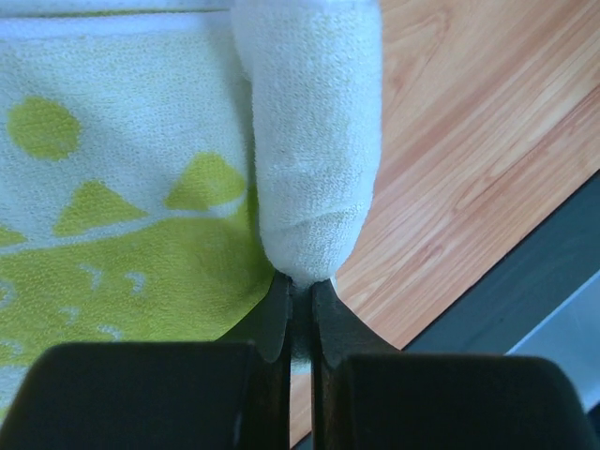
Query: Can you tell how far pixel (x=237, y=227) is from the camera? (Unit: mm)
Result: Roughly 137 millimeters.
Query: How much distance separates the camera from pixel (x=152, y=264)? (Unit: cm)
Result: Roughly 13.0 centimeters.
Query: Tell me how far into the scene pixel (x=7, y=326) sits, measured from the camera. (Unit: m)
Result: Roughly 0.120 meters.
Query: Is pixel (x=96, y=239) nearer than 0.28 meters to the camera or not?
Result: Yes.
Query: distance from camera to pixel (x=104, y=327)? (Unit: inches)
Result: Roughly 5.3 inches.
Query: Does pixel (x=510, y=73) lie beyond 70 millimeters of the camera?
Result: Yes.
